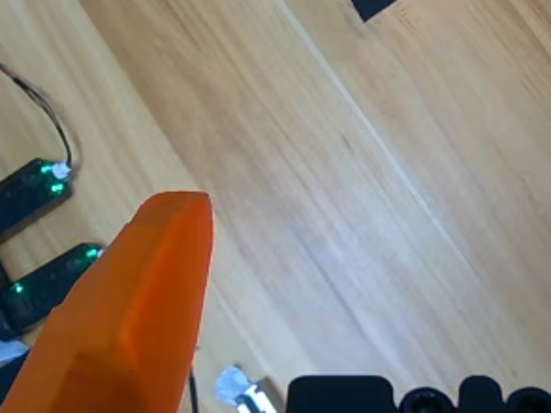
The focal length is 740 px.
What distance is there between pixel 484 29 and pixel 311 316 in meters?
0.17

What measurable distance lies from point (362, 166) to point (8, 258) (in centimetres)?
19.5

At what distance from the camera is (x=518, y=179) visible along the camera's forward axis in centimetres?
34.8

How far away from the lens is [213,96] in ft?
1.29

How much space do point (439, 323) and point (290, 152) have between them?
114 mm

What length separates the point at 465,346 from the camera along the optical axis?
13.78 inches

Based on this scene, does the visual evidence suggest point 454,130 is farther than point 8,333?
No

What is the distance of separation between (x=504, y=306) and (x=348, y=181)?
99 mm

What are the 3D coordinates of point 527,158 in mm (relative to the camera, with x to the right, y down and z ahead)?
(123, -23, 347)

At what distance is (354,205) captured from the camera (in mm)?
369

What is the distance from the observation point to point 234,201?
386 mm

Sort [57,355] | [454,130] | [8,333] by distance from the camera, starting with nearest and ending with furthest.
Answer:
1. [57,355]
2. [454,130]
3. [8,333]

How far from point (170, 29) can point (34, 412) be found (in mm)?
331

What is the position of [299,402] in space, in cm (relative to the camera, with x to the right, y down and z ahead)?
(0.3, 2.1, 8.2)

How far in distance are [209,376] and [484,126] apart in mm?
186

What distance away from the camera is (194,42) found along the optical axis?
0.40m

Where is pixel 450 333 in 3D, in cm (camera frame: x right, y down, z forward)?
(8.5, 6.2, 35.2)

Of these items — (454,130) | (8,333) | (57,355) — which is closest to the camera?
(57,355)

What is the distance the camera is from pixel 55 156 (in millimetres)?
415

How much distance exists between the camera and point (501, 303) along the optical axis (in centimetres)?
34.7

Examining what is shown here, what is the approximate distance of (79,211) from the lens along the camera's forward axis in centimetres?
40.9

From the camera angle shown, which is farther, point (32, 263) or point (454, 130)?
point (32, 263)
